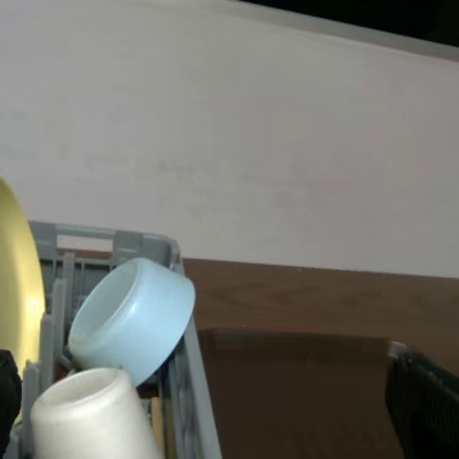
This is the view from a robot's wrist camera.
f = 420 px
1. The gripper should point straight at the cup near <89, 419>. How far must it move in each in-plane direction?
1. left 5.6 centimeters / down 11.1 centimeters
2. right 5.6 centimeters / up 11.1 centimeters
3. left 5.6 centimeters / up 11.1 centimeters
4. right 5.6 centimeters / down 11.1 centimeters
1.
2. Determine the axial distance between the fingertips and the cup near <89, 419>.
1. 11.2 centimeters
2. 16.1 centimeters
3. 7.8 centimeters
3.
